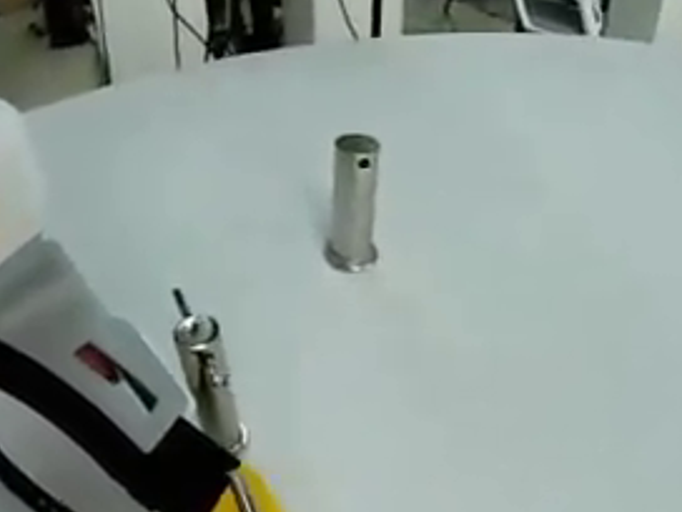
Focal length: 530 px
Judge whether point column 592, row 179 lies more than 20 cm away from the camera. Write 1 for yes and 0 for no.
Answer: 1
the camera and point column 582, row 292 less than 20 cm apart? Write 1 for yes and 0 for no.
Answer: 0
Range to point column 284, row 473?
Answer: Around 17.9 cm.
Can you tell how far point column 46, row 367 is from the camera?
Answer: Looks like 11.9 cm.
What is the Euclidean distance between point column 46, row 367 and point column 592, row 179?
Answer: I get 35.5 cm.
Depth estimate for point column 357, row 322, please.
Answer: About 23.6 cm.
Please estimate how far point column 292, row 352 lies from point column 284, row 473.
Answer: Roughly 5.6 cm.
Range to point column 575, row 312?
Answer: Roughly 24.8 cm.
